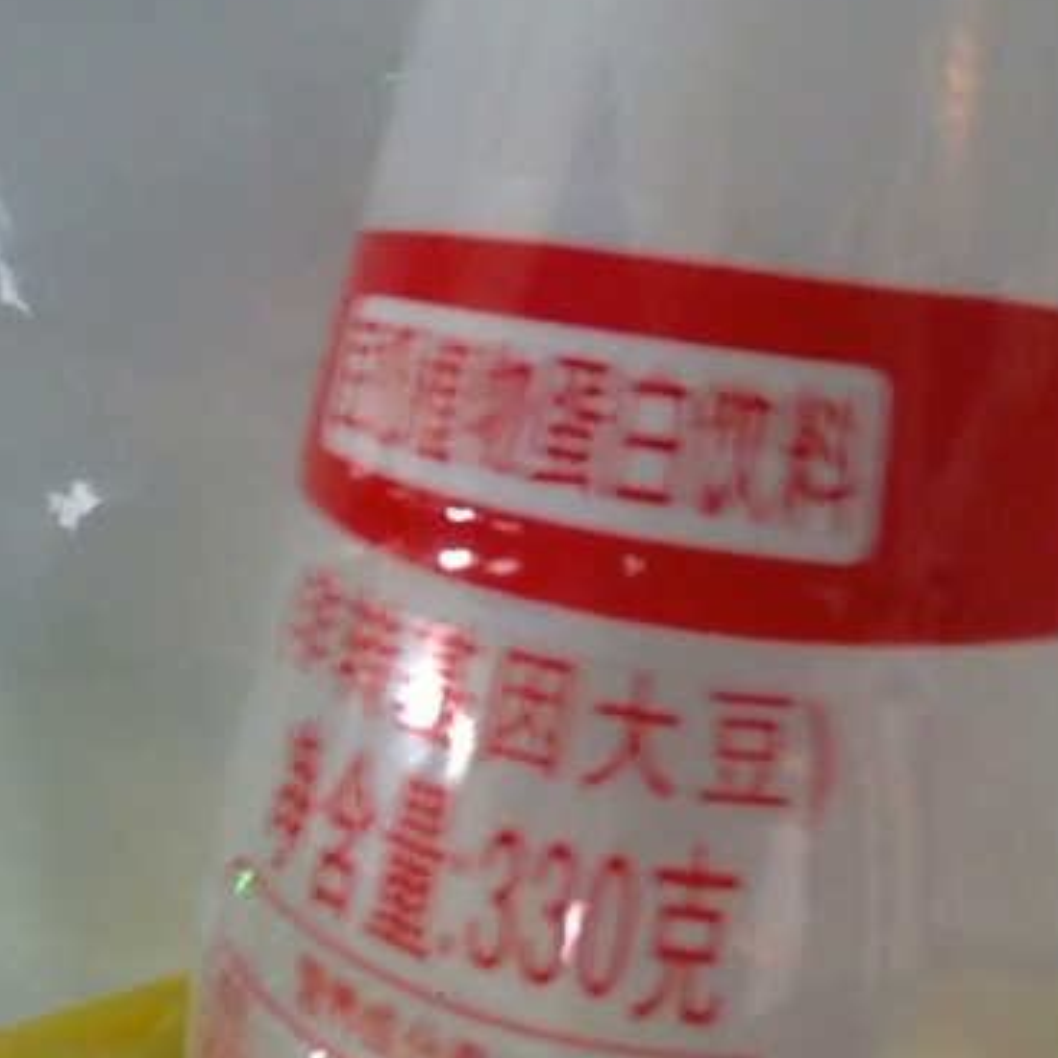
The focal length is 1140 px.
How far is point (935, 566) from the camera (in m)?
0.063
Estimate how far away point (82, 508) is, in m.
0.085
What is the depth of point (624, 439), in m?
0.060
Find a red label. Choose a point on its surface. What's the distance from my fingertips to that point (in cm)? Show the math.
Where the fingertips would meet: at (614, 1019), depth ≈ 9.4 cm
Red label: at (667, 442), depth ≈ 6.0 cm
Forward = object depth − fingertip depth = 6.0 − 9.4 = -3.4 cm
Right of the fingertips ≈ 0.2 cm
Down from the fingertips ≈ -4.3 cm
Total distance = √(forward² + right² + down²) = √((-3.4)² + 0.2² + (-4.3)²) = 5.5 cm
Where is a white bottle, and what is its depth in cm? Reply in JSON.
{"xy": [667, 895], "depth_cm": 5.7}
